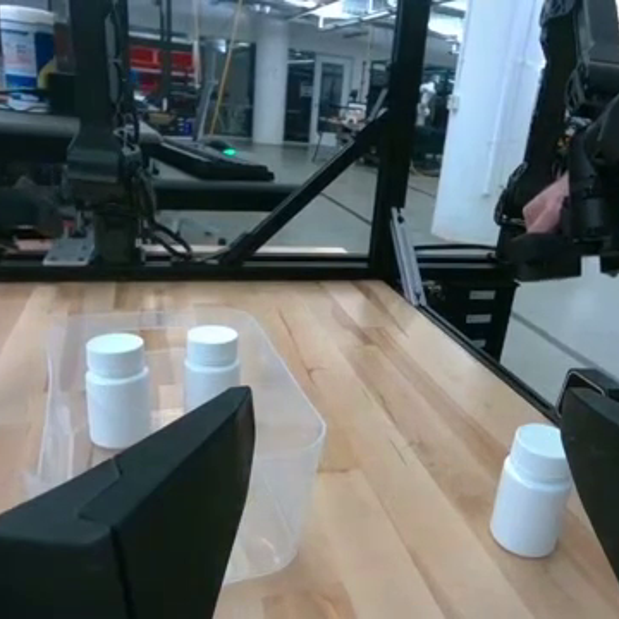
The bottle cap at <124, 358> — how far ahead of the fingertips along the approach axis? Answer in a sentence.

The along-axis distance from the fingertips to the bottle cap at <124, 358> works out to 189 mm.

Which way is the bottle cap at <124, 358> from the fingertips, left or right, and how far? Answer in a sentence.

The lateral move that lines the hand up with the bottle cap at <124, 358> is 144 mm to the left.

